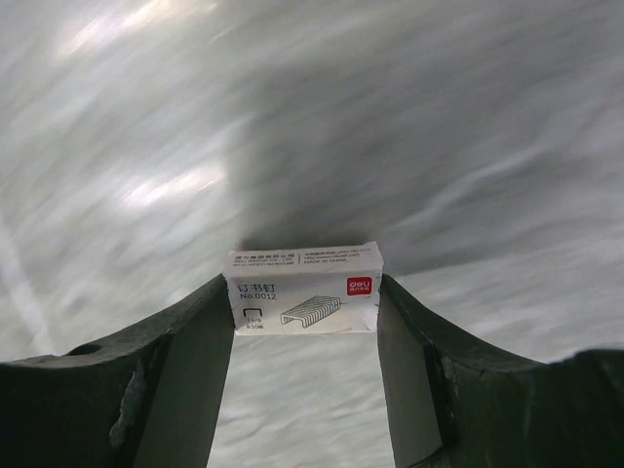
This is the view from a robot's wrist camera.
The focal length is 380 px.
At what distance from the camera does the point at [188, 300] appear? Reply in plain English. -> The camera is 4.3 in from the point at [188, 300].
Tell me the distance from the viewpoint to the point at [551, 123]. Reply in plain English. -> 4.7 in.
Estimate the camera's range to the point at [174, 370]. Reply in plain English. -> The camera is 3.3 in from the point at [174, 370].
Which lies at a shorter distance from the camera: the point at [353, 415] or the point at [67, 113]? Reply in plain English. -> The point at [67, 113] is nearer.
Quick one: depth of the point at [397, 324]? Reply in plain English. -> Maybe 4.0 in.
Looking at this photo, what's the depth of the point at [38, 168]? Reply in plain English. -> I'd estimate 5.1 in.
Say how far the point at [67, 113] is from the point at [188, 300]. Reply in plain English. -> That's roughly 2.8 in.
